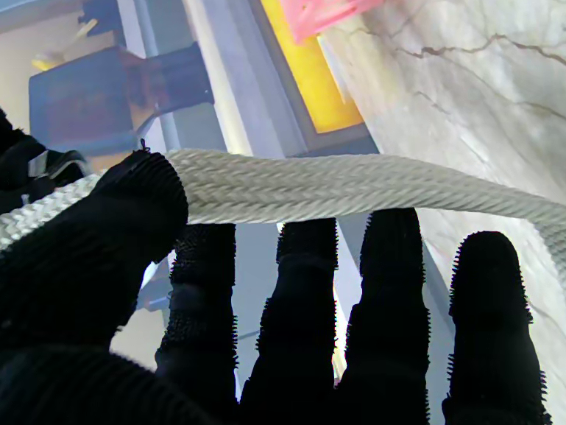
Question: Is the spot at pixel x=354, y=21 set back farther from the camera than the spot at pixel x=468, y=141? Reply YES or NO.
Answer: YES.

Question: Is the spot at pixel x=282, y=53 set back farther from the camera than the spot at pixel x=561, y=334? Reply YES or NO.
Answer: YES.

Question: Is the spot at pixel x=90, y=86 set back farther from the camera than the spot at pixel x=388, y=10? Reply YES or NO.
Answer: YES.

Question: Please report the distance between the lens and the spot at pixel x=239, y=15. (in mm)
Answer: 616 mm.

